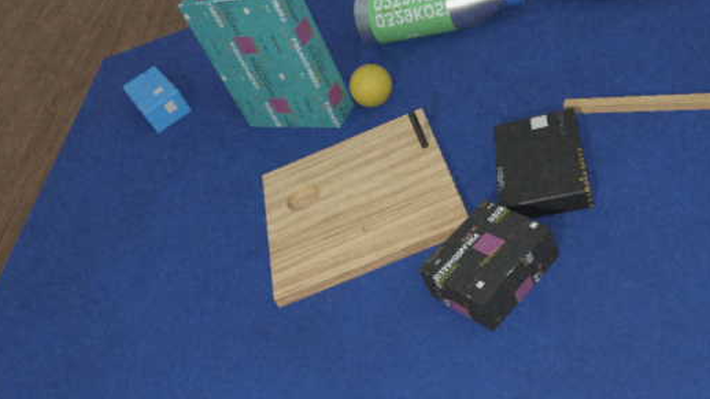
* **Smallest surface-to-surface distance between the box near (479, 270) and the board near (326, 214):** 1.2 centimetres
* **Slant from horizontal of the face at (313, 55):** 90°
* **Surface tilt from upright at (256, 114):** 0°
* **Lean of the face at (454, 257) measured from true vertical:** 90°
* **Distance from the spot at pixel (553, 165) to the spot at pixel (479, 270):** 11.0 centimetres
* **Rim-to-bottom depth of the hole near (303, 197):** 0.7 centimetres
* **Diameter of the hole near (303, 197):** 3.1 centimetres
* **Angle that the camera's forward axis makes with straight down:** 51°
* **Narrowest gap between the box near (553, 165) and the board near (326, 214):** 2.3 centimetres
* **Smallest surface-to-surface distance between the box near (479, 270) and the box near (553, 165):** 0.5 centimetres
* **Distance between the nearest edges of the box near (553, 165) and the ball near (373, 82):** 12.8 centimetres
